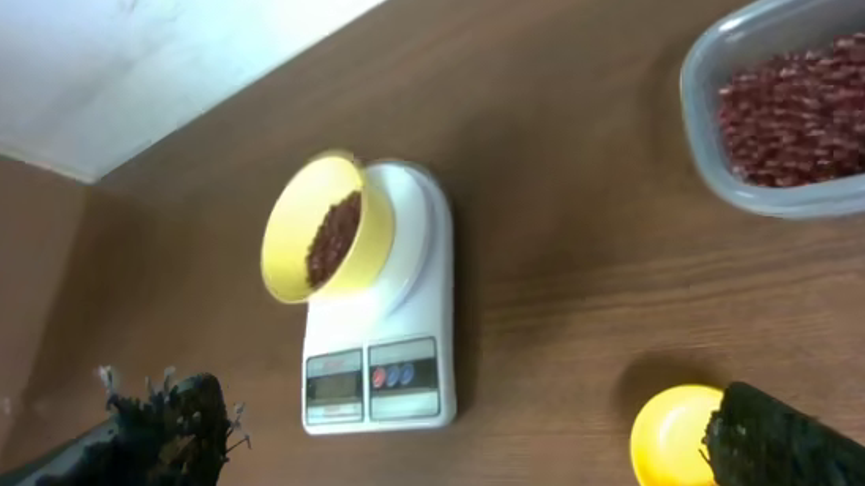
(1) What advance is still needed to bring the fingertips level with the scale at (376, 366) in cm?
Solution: 24.1
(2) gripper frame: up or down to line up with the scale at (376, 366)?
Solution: down
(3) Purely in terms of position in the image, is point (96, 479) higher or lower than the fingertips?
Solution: lower
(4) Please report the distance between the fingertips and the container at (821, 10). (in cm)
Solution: 27.9
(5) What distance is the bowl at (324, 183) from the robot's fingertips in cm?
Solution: 37.2
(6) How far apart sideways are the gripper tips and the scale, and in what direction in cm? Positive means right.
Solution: -7.9
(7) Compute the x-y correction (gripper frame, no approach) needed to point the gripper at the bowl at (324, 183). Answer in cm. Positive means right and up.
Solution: -13.2, -8.5
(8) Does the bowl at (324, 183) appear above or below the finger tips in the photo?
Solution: above
